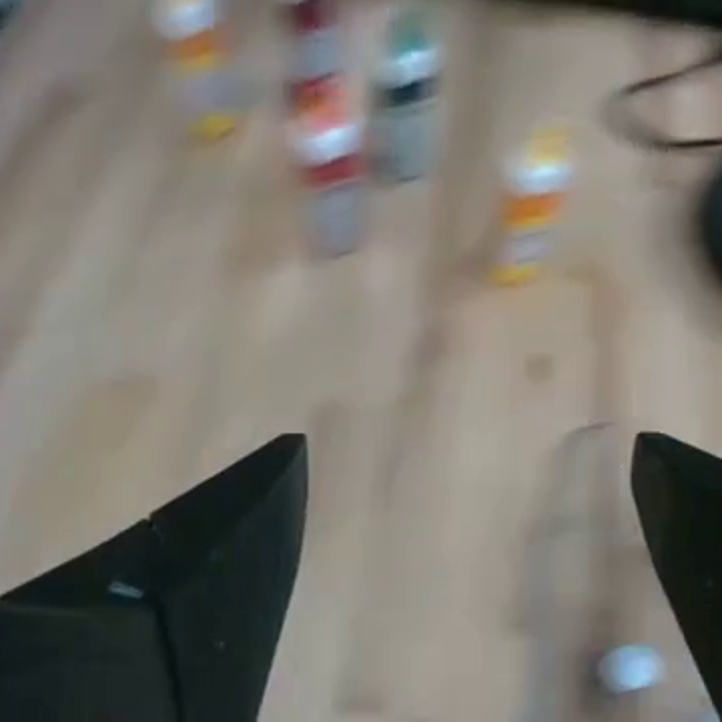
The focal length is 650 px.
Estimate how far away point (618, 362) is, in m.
0.402
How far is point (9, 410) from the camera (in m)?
0.360
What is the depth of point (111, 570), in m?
0.064
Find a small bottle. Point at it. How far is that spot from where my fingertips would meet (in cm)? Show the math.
Where the fingertips would meet: at (487, 467), depth ≈ 10.9 cm
Small bottle: at (540, 169), depth ≈ 34.3 cm
Ahead = object depth - fingertip depth = 34.3 - 10.9 = 23.4 cm
Right of the fingertips ≈ 5.1 cm
Down from the fingertips ≈ -11.7 cm
Straight-line distance = sqrt(ahead^2 + right^2 + down^2) = sqrt(23.4^2 + 5.1^2 + (-11.7)^2) = 26.7 cm
